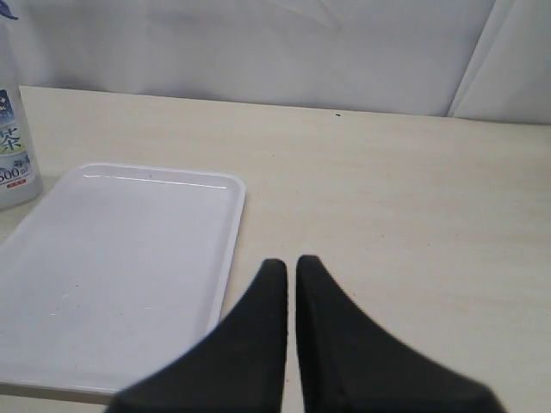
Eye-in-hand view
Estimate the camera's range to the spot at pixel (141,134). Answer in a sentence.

From the look of it, the spot at pixel (141,134) is 592mm from the camera.

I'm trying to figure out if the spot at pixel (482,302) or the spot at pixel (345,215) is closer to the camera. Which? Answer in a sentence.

Looking at the spot at pixel (482,302) and the spot at pixel (345,215), the camera sits closer to the spot at pixel (482,302).

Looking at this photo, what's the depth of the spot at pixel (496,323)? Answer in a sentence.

From the lens, the spot at pixel (496,323) is about 356mm away.

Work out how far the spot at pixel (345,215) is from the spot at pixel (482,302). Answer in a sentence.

The straight-line distance between the spot at pixel (345,215) and the spot at pixel (482,302) is 154mm.

